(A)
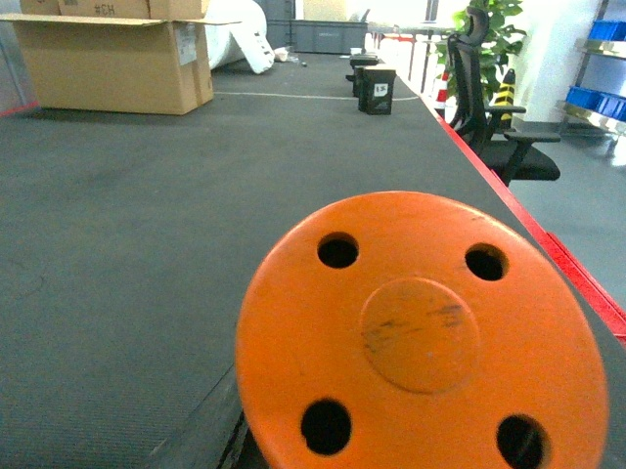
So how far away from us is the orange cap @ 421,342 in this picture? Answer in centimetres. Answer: 7.0
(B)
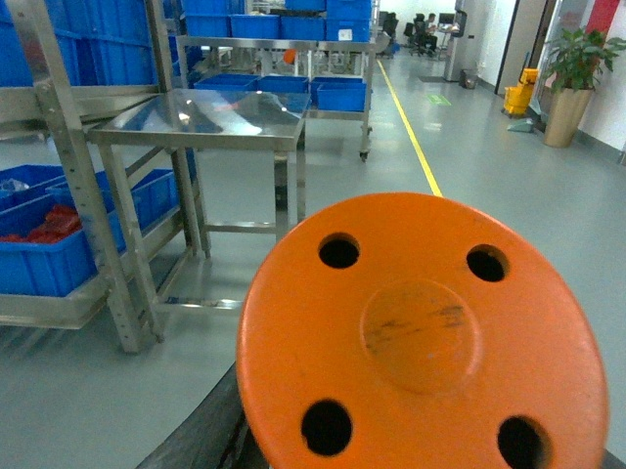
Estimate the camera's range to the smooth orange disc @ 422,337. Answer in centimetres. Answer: 7.3
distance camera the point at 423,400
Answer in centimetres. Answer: 6.9
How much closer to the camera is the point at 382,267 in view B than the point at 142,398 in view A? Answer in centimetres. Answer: 25.3
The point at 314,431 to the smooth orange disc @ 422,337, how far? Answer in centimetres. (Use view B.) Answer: 2.6
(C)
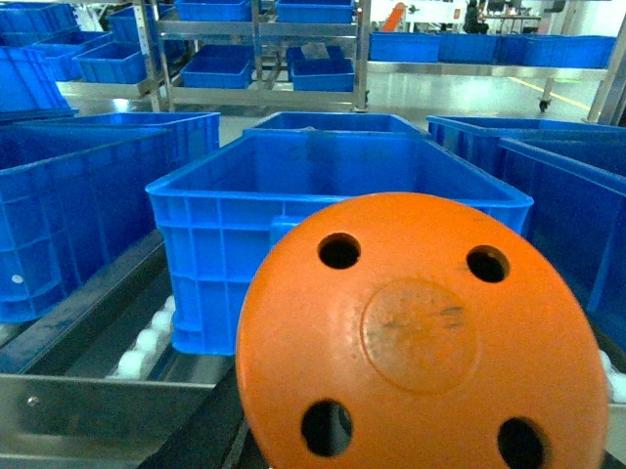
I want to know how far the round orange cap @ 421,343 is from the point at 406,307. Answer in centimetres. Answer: 0.7
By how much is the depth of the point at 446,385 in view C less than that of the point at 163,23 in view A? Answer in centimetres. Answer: 95.4
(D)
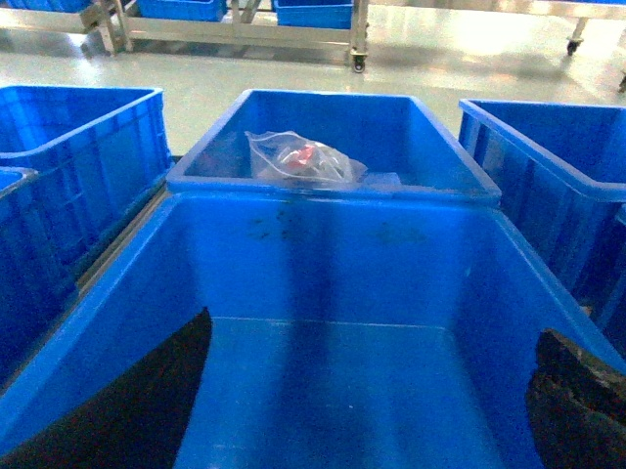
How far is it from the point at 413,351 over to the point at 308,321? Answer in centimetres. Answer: 12.0
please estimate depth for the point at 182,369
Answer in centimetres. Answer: 8.6
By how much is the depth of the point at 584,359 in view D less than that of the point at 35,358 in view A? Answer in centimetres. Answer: 28.3
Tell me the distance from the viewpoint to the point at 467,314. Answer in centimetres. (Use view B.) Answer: 7.6
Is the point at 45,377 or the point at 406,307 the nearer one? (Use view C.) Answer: point at 406,307
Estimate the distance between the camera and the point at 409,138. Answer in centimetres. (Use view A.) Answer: 101.8
